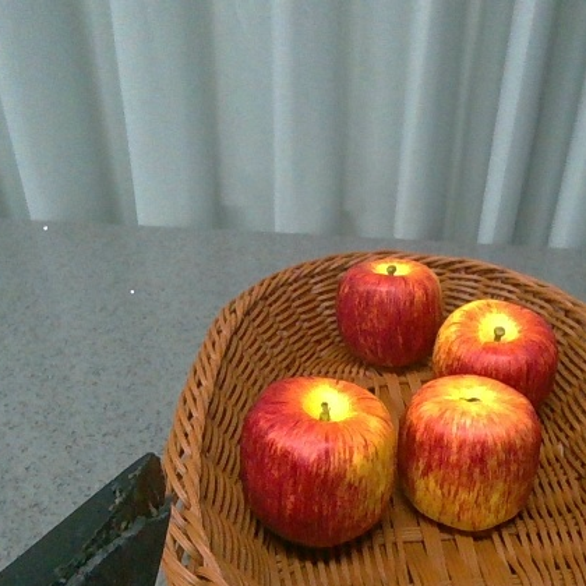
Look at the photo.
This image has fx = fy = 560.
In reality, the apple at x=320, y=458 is 65 mm wide.
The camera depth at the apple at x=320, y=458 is 216 mm.
